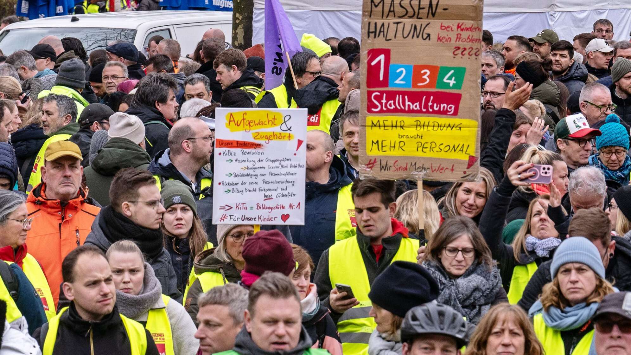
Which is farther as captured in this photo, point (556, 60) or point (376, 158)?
point (556, 60)

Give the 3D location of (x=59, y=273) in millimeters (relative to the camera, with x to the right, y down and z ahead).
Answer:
(-1676, 628, 12461)

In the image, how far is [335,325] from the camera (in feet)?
36.7

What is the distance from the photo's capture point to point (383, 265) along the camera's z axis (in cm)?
1135

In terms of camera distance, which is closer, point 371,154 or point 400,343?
point 400,343

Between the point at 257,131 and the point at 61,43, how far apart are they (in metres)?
15.3

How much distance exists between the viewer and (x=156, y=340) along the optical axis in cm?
1051

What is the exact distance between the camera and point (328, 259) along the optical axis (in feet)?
38.2

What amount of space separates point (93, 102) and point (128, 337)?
40.6 ft

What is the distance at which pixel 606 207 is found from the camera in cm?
1433

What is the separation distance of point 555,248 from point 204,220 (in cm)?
345

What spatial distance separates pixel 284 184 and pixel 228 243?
0.52 metres

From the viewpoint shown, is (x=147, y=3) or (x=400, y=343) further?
(x=147, y=3)

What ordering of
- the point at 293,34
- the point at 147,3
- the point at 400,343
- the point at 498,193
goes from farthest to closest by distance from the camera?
the point at 147,3 > the point at 293,34 > the point at 498,193 > the point at 400,343

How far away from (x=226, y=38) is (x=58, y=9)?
6724 mm

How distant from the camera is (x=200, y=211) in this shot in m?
14.1

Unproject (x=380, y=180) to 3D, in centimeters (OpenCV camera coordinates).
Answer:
(40, 2, 1174)

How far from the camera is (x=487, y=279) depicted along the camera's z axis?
34.2 feet

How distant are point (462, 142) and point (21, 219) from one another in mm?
2706

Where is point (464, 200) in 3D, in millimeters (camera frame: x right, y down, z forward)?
(1012, 156, 12977)

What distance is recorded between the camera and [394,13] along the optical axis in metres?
11.6

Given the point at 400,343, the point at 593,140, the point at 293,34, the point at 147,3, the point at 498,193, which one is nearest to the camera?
the point at 400,343

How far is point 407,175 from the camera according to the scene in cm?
1158
